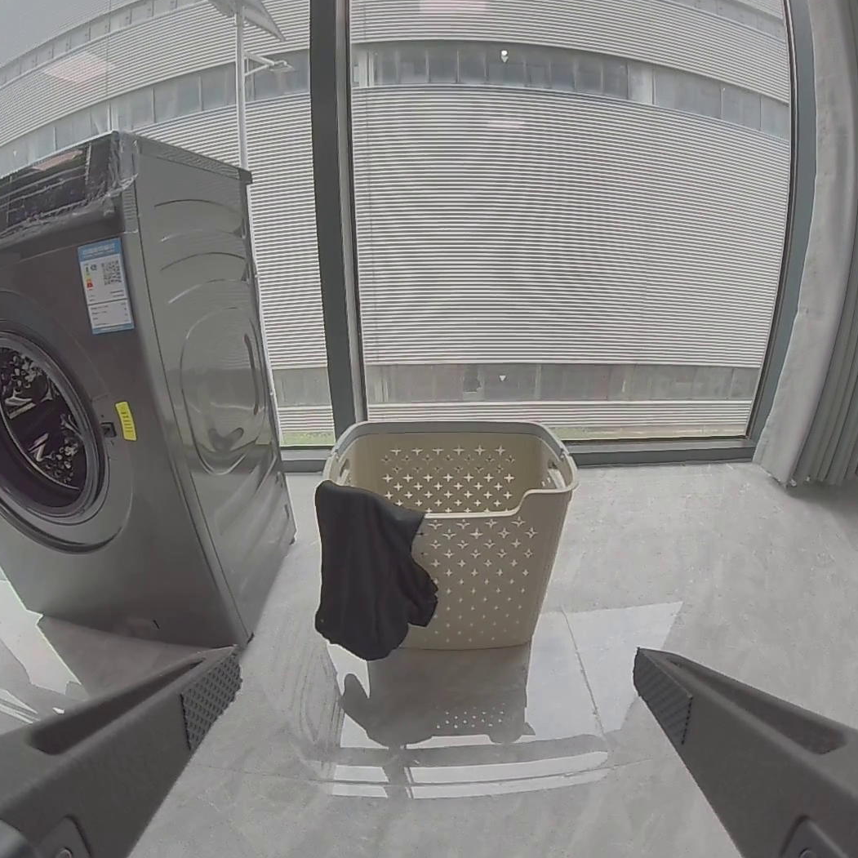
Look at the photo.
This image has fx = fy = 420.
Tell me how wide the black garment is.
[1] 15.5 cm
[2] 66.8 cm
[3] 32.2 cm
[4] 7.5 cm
1
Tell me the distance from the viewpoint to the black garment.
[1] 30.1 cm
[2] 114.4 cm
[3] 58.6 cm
3
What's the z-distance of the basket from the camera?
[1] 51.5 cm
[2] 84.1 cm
2
